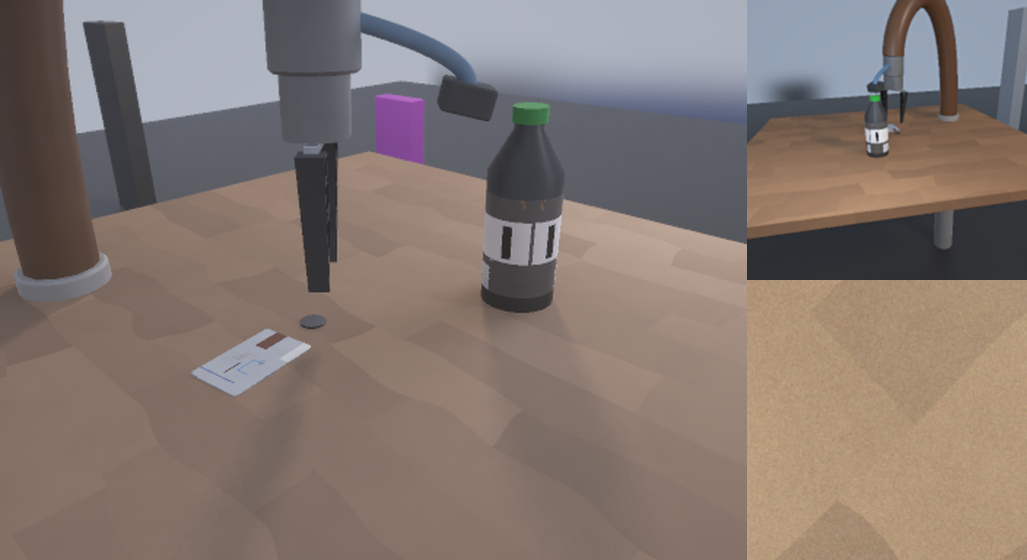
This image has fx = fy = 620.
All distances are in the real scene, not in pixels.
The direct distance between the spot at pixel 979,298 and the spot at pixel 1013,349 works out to 1.8 cm.
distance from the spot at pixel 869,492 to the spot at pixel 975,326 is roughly 5.9 cm
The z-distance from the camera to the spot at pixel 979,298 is 18.3 cm.
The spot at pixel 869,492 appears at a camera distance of 19.2 cm.
